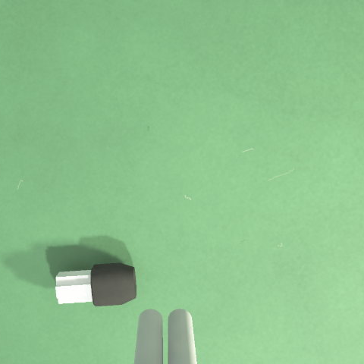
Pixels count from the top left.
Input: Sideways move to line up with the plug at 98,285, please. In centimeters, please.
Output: left by 2.7
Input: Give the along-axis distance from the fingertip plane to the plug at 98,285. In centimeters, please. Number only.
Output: 9.6
